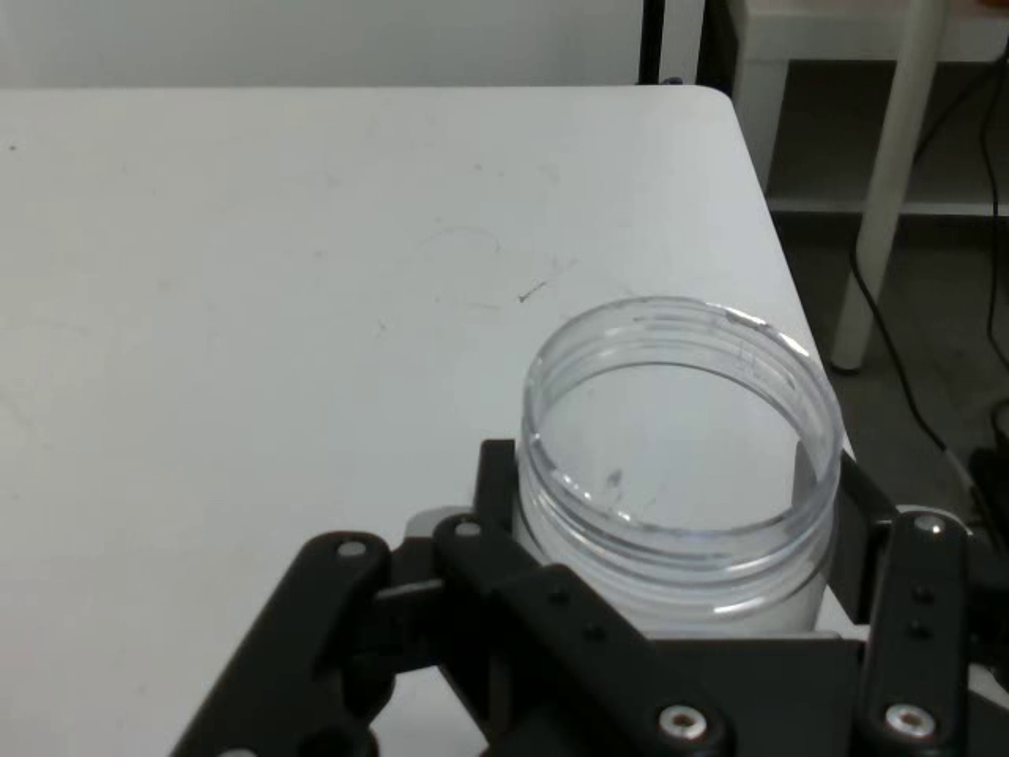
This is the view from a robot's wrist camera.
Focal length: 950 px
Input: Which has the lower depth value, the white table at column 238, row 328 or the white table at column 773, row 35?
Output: the white table at column 238, row 328
